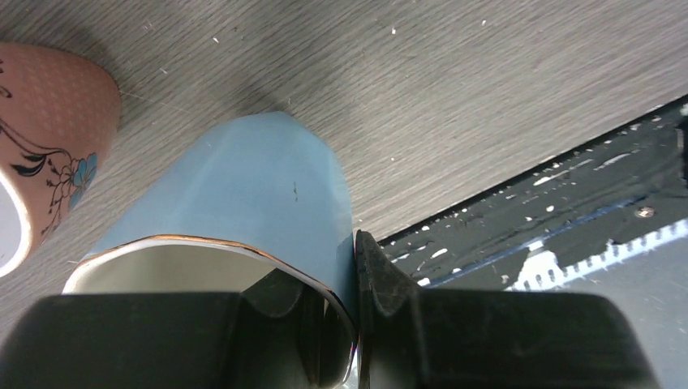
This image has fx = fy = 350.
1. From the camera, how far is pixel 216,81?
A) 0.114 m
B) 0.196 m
B
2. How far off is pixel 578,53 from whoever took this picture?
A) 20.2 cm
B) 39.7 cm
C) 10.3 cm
A
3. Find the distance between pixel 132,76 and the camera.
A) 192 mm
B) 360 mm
A
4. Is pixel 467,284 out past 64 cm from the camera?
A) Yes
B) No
B
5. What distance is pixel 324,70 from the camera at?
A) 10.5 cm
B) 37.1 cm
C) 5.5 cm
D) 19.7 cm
D
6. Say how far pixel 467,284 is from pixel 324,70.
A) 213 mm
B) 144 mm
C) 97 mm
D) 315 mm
A
